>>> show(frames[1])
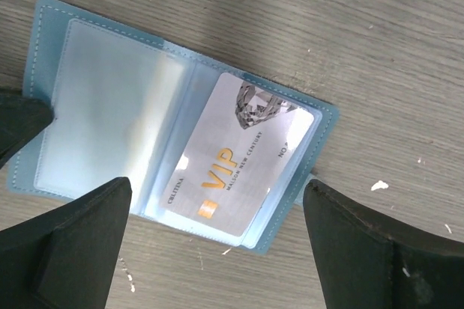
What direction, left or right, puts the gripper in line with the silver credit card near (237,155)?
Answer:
Right
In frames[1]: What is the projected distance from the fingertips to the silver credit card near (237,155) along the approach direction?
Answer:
Roughly 29 millimeters
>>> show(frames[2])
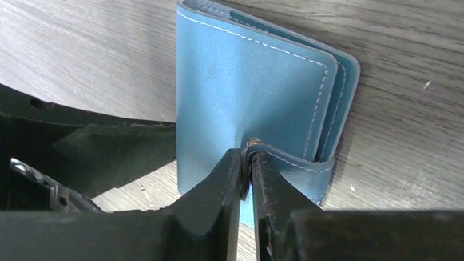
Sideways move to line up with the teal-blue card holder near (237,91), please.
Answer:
Left 3 millimeters
